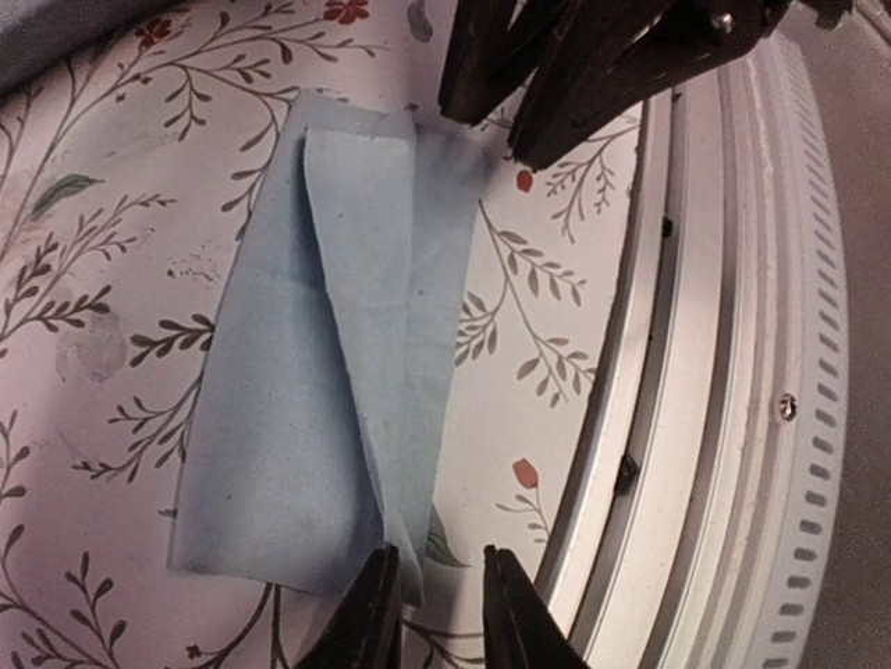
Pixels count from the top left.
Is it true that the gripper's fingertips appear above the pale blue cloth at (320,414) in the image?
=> No
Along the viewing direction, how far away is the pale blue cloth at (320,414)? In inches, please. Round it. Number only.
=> 4
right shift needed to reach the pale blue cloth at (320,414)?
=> No
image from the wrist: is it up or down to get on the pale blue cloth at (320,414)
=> up
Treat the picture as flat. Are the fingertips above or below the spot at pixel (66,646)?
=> Above
